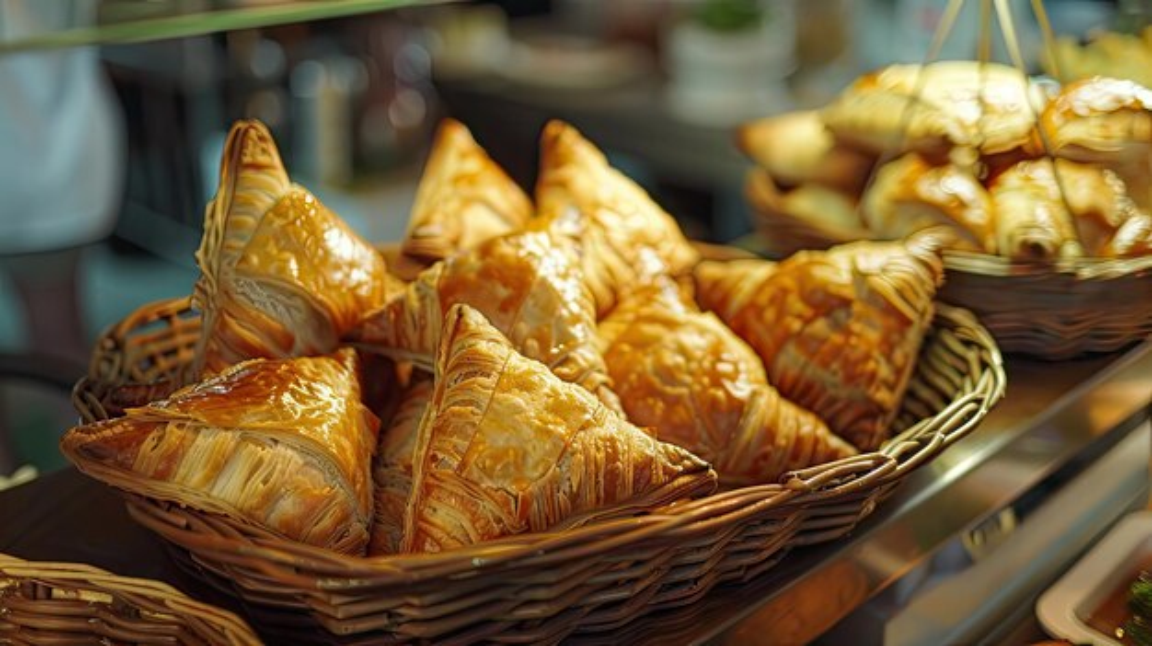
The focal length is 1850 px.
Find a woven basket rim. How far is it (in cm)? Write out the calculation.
Location: (608, 527)
Edges: (85, 468), (998, 394)
Size in pixels = sqrt((998 - 85)**2 + (468 - 394)**2) = 916 px
True size ~ 34.8 cm
Distance = focal length * true size / size in pixels = 1850 * 34.8 / 916 = 70.3 cm
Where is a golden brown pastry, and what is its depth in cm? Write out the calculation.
Location: (253, 448)
Edges: (61, 440), (370, 455)
Size in pixels = sqrt((370 - 61)**2 + (455 - 440)**2) = 309 px
True size ~ 11.8 cm
Distance = focal length * true size / size in pixels = 1850 * 11.8 / 309 = 70.6 cm
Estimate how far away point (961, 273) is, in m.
0.972
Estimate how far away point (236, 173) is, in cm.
82.8
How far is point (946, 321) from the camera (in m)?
0.946
